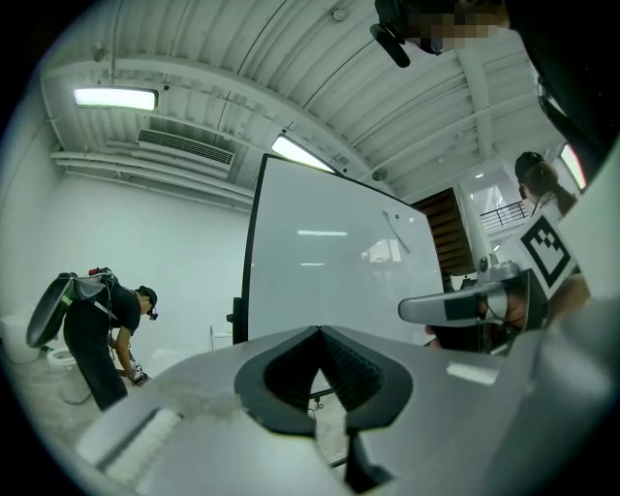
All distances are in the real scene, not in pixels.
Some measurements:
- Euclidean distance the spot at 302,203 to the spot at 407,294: 0.630 meters.
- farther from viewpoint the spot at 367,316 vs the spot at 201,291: The spot at 201,291.
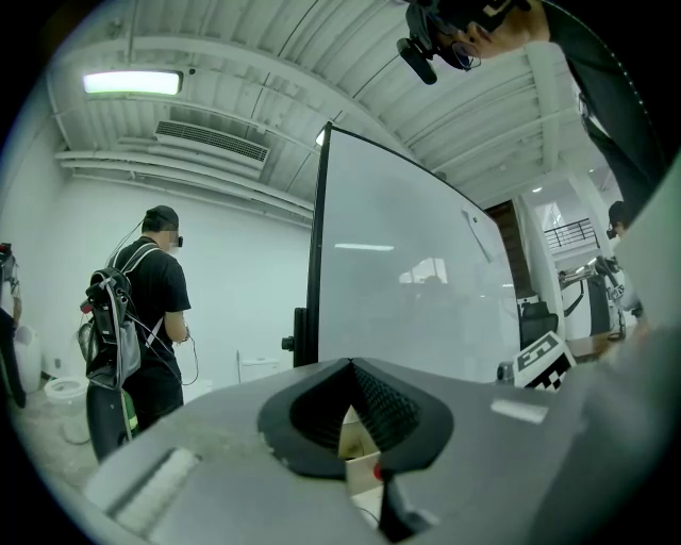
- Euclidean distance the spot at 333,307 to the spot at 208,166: 2.092 meters.
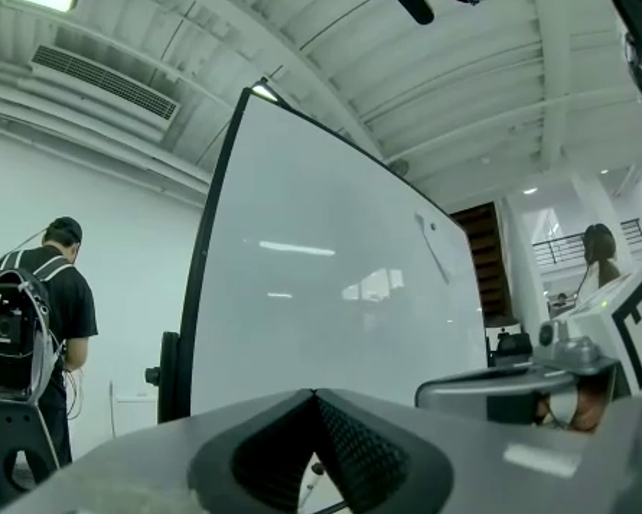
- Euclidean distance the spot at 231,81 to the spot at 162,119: 0.582 meters.
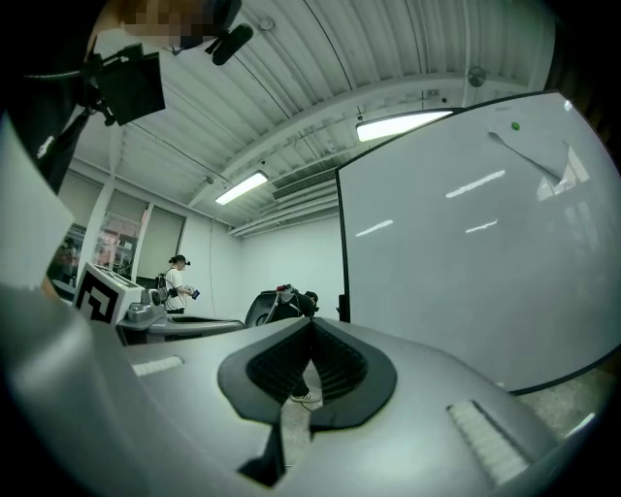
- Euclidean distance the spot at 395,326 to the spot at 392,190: 0.427 meters.
